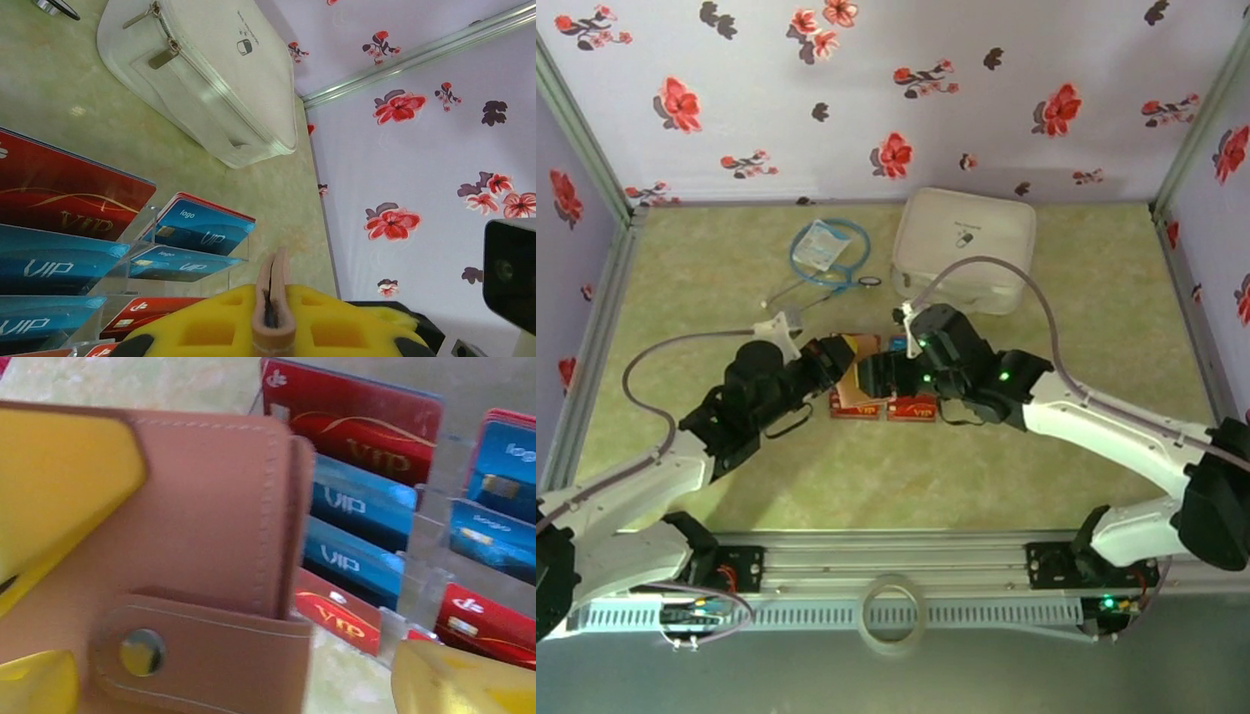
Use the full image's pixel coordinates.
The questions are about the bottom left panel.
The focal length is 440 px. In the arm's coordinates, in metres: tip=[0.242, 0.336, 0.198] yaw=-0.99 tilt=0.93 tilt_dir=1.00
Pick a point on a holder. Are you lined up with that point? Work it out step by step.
Holder: pixel (200, 538)
Where the gripper would land if lowered vertically: (234, 666)
Gap right in the picture ~ -0.003 m
Gap up in the picture ~ 0.026 m
Picture right, in the arm's axes = (cos(yaw), sin(yaw)) = (cos(-0.99), sin(-0.99)) = (0.549, -0.836)
Picture up, in the arm's axes = (-sin(yaw), cos(yaw)) = (0.836, 0.549)
Move = gap right * picture right + gap up * picture up = -0.003 * (0.549, -0.836) + 0.026 * (0.836, 0.549) = (0.020, 0.017) m
New position = tip + move = (0.242, 0.336) + (0.020, 0.017) = (0.262, 0.353) m
Distance to move = sqrt(0.020**2 + 0.017**2) = 0.026 m
Lined up (within 0.02 m)? 0.026 >= 0.02, so no
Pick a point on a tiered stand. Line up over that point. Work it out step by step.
Tiered stand: pixel (416, 572)
Where the gripper would land if lowered vertically: (234, 666)
Gap right in the picture ~ 0.026 m
Gap up in the picture ~ 0.037 m
Picture right, in the arm's axes = (cos(yaw), sin(yaw)) = (cos(-0.99), sin(-0.99)) = (0.549, -0.836)
Picture up, in the arm's axes = (-sin(yaw), cos(yaw)) = (0.836, 0.549)
Move = gap right * picture right + gap up * picture up = 0.026 * (0.549, -0.836) + 0.037 * (0.836, 0.549) = (0.045, -0.001) m
New position = tip + move = (0.242, 0.336) + (0.045, -0.001) = (0.287, 0.335) m
Distance to move = sqrt(0.045**2 + (-0.001)**2) = 0.045 m
Lined up to begin with (within 0.02 m)? 0.045 >= 0.02, so no
